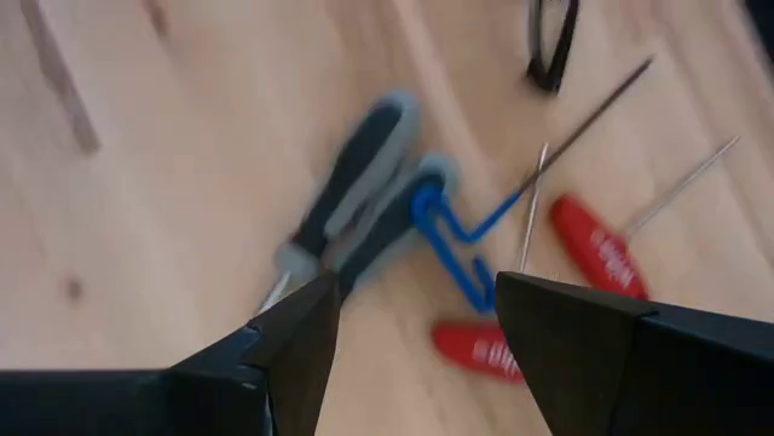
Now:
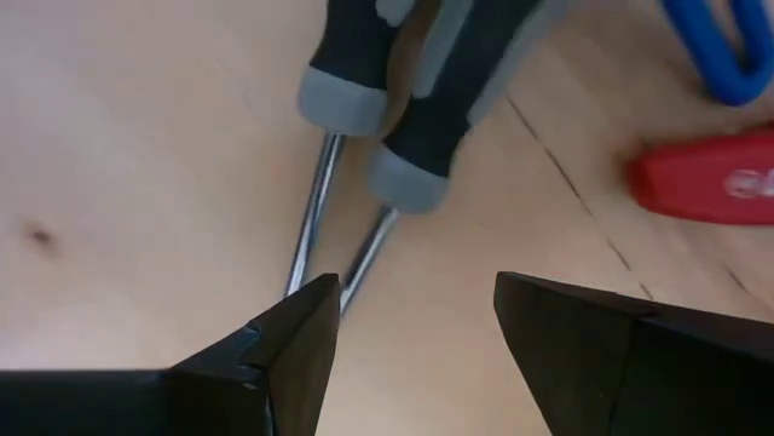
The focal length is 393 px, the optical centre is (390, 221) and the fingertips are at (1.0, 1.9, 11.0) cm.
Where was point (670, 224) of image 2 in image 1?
[454, 367]
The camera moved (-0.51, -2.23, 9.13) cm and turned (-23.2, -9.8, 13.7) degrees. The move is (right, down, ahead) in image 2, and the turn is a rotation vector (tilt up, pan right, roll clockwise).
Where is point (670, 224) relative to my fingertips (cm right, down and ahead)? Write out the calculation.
In image 1: (454, 367)
Lens distortion: small
With the camera's turn undone = (454, 367) rotated by (23.2, 9.8, -13.7) degrees = (534, 179)
Parallax in x = 534 - 670 = -136 px
Pixels from centre = 534 - 390 = 144 px
Depth = (focal length * move right - pixels from centre * move ahead) / parallax = (393 * (-0.51) - 144 * 9.13) / (-136) = (-200.43 - 1314.72) / (-136) = -1515.15 / (-136) = 11.1 cm
Right of the camera = (x - centre x) * depth / focal length = (670 - 390) * 11.1 / 393 = 7.9 cm
Down from the camera = (y - centre y) * depth / focal length = (224 - 221) * 11.1 / 393 = 0.1 cm
Offset = (right, down, depth) - fingertips = (7.9, 0.1, 11.1) - (1.0, 1.9, 11.0) = (6.9, -1.8, 0.1) cm
Between the fingers? no
